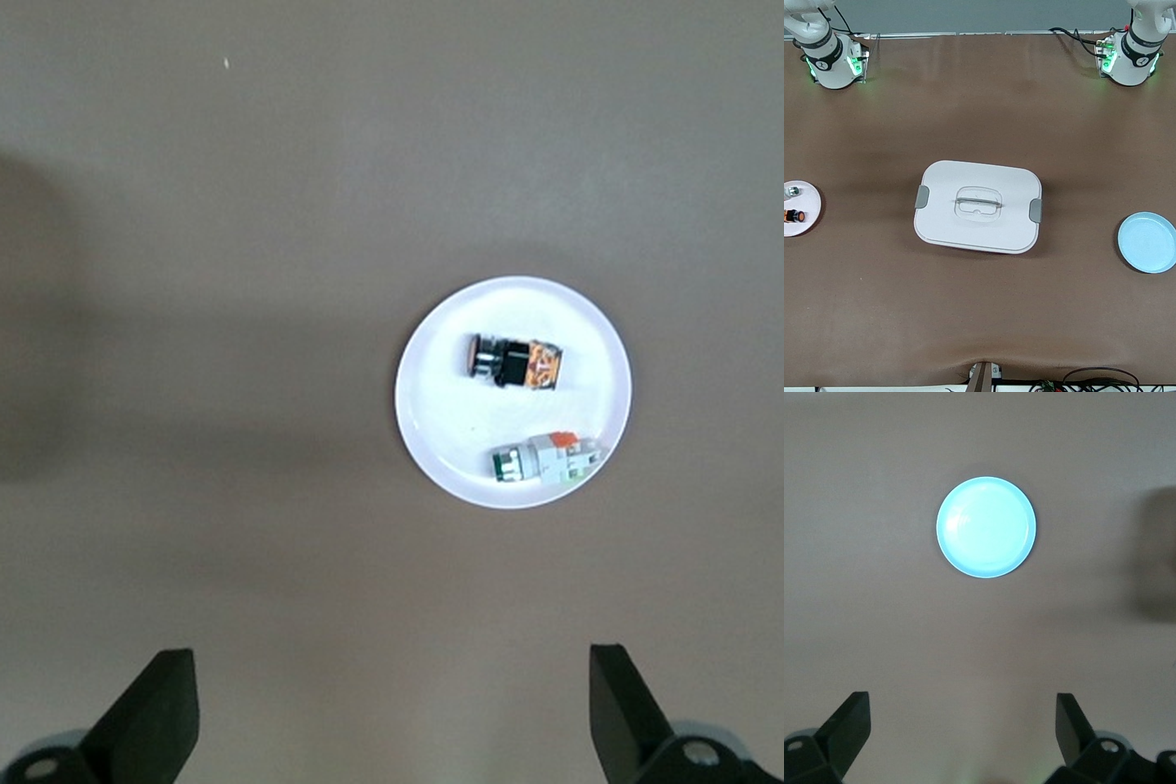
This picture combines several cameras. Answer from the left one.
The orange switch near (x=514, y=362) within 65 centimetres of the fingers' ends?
yep
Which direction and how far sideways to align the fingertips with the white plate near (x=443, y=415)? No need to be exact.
My estimate is 2 centimetres to the right.
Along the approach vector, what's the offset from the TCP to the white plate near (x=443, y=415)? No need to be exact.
38 centimetres in the pointing direction.
